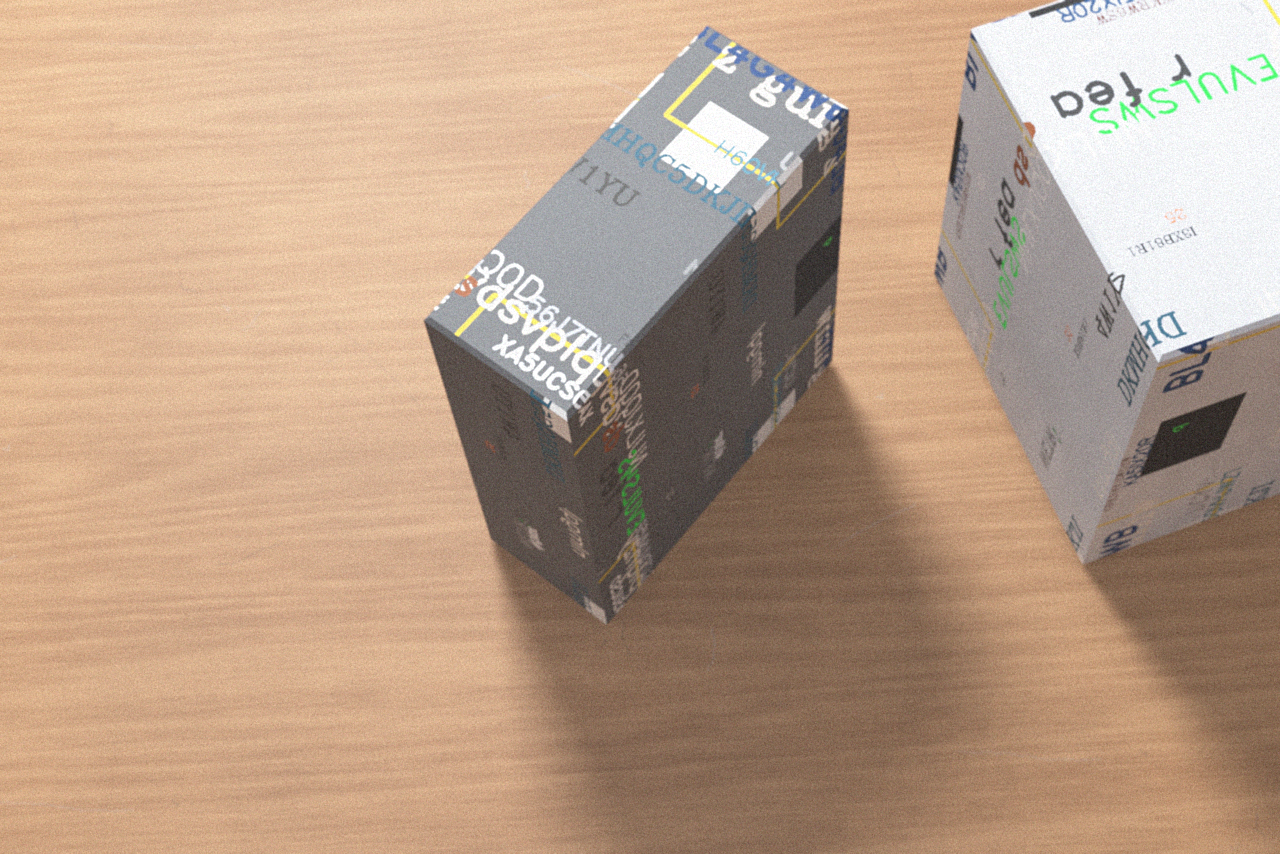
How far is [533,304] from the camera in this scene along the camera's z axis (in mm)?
290

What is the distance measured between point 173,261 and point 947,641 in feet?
0.580

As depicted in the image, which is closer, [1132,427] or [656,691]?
[1132,427]

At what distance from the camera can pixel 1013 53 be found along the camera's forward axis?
1.028ft

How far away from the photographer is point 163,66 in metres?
0.422

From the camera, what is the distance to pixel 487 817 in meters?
0.339

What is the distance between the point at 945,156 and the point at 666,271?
0.417 ft

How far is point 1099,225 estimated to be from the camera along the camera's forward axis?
29.7 centimetres

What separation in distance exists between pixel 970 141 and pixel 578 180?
7.8cm

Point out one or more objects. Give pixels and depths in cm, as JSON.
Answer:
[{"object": "box", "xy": [649, 320], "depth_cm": 28.8}]

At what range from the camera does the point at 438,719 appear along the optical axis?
348mm

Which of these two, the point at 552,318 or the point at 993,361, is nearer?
the point at 552,318

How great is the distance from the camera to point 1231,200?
298 mm

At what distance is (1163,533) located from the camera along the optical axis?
1.165 ft

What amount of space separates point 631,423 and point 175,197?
14.8 centimetres

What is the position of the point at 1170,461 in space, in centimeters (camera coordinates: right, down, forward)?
(9.0, 0.6, 32.4)

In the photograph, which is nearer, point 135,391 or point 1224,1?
point 1224,1

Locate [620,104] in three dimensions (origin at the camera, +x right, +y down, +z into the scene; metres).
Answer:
(-0.004, -0.069, 0.410)
